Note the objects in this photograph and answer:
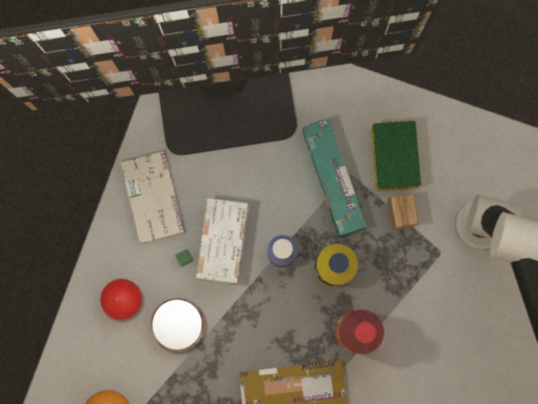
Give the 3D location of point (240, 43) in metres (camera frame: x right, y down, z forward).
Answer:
(-0.038, -0.212, 1.270)

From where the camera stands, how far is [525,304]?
3.996 ft

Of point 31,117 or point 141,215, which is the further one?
point 31,117

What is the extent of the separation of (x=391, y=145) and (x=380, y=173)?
0.165ft

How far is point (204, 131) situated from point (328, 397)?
477 mm

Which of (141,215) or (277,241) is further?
(141,215)

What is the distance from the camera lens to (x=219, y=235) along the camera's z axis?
1489mm

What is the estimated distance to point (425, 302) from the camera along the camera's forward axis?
5.077 ft

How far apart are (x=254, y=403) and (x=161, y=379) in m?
0.15

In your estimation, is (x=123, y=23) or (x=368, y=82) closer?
(x=123, y=23)

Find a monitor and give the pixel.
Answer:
(205, 58)

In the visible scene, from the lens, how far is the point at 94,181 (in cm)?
223.6

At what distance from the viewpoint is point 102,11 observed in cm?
228.5

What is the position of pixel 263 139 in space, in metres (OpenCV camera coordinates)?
(-0.009, -0.104, 1.571)

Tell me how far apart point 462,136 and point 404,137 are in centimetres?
10.9

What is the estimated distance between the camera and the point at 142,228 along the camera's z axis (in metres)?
1.54

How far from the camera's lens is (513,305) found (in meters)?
1.55

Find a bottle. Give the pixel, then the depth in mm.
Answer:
(360, 331), 1367 mm

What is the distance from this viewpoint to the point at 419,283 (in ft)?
5.09
